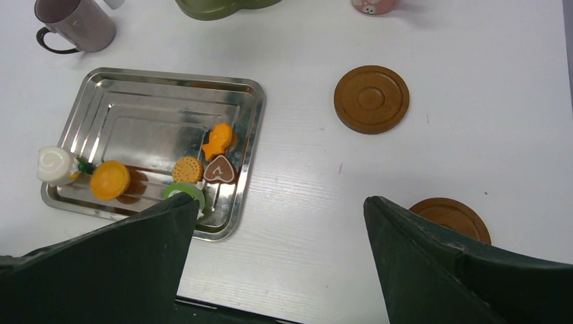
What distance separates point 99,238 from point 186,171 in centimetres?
37.6

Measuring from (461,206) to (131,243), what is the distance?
1.309 ft

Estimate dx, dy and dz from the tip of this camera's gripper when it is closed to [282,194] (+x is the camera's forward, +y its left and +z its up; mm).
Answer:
(276, 0, -31)

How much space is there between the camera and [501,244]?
36.4cm

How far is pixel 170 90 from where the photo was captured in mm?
501

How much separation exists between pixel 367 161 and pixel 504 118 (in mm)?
199

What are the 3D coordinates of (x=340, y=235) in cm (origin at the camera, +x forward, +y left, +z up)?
(39.8, -7.6, -10.3)

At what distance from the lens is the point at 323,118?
44.7cm

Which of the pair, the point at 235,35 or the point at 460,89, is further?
the point at 235,35

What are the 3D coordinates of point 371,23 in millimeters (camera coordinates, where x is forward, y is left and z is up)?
(478, -144, 226)

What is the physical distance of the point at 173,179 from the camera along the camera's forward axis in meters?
0.453

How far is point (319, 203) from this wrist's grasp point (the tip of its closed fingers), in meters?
0.273

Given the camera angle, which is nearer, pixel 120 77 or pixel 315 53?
pixel 315 53

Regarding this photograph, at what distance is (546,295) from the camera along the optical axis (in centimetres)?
4.9

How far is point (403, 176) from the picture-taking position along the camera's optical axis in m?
0.405

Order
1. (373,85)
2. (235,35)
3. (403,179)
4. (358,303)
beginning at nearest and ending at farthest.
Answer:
1. (358,303)
2. (403,179)
3. (373,85)
4. (235,35)

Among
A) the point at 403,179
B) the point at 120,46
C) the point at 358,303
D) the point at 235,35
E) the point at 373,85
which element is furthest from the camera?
the point at 120,46

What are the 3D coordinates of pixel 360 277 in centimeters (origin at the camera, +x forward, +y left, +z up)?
(38.0, -10.0, -15.3)

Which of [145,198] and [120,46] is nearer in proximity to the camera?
[145,198]

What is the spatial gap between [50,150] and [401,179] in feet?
1.777

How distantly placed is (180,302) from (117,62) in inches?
17.29

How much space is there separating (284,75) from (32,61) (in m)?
0.516

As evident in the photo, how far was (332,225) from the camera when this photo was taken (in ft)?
1.323

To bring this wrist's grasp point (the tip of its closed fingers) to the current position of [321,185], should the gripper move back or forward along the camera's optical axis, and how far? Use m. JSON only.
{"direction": "forward", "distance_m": 0.271}

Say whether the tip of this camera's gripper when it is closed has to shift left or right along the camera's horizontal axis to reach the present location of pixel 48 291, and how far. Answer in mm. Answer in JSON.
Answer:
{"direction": "left", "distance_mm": 44}

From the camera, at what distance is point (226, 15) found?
1.737 feet

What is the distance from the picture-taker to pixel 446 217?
0.374m
